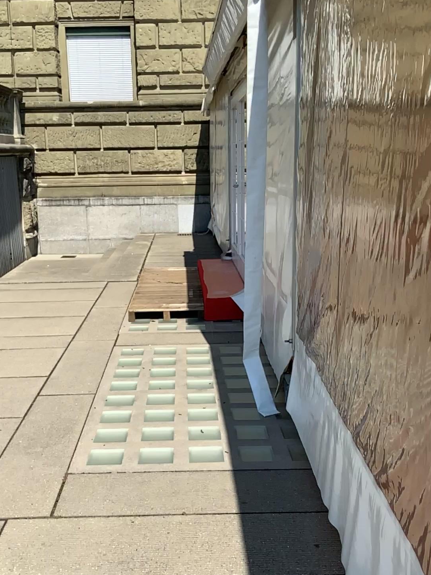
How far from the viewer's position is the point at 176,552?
253cm

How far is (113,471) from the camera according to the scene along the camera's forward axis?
3.22 meters

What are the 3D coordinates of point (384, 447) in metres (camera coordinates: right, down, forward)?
(0.55, 0.52, 2.07)

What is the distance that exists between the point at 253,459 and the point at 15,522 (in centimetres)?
125

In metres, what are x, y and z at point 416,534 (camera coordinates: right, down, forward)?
(0.65, 0.79, 2.05)

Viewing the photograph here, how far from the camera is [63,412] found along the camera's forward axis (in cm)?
398

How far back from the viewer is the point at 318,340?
10.3 ft

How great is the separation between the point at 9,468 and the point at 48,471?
21cm

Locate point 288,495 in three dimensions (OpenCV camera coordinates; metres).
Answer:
(0.35, 0.98, 2.98)

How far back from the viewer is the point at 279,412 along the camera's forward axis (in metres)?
3.94

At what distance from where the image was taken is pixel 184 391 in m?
4.38

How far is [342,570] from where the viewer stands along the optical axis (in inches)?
95.5

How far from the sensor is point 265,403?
13.4ft

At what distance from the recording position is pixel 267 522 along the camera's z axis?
2752 mm
